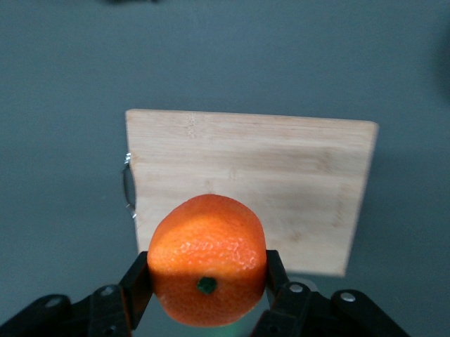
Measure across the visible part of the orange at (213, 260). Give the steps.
True size ≈ 6.1 cm
Endpoints: (147, 260), (266, 260)
Size in pixels = 266 - 147 = 119 px
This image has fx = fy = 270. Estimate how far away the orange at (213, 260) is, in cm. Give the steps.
Depth = focal length · true size / size in pixels = 270 · 6.1 / 119 = 13.8 cm
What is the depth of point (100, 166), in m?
0.415
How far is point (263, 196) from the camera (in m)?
0.391
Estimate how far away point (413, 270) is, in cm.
42.2
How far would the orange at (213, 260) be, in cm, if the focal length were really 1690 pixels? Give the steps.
Depth = focal length · true size / size in pixels = 1690 · 6.1 / 119 = 86.6 cm
